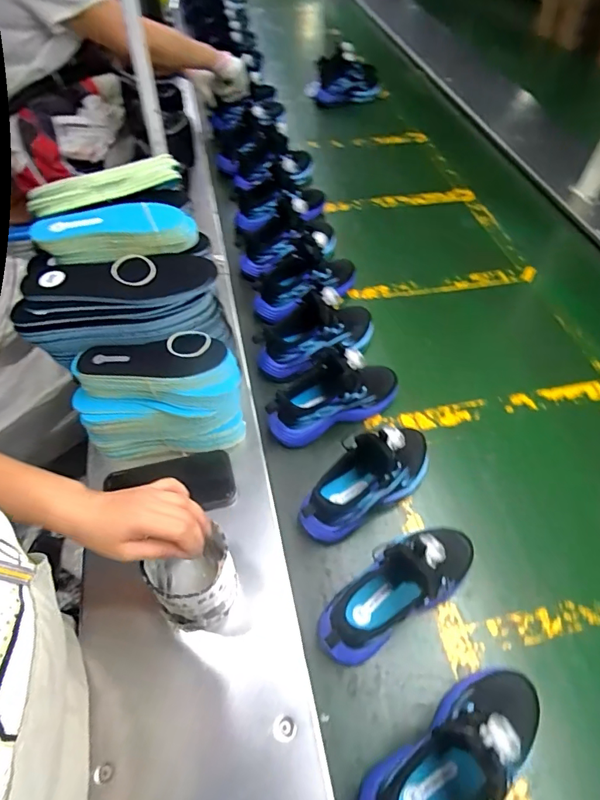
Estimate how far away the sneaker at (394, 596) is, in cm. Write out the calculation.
Edges: (319, 645), (466, 535)
Actual size parallel to the image plane ≈ 19.9 cm
Size in the image = √((466 − 319)² + (645 − 535)²) = 184 px
Focal length ≈ 460 px
Distance = focal length × actual size ÷ size in the image = 460 × 19.9 ÷ 184 = 49.8 cm
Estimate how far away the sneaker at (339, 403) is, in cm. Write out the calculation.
Edges: (267, 426), (394, 371)
Actual size parallel to the image plane ≈ 19.9 cm
Size in the image = √((394 − 267)² + (426 − 371)²) = 138 px
Distance = focal length × actual size ÷ size in the image = 460 × 19.9 ÷ 138 = 66.3 cm
